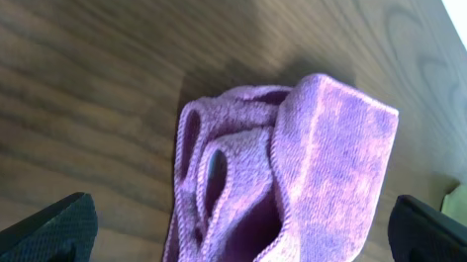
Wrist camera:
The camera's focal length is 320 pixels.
tool tip to the purple cloth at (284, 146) (centimeters): 7
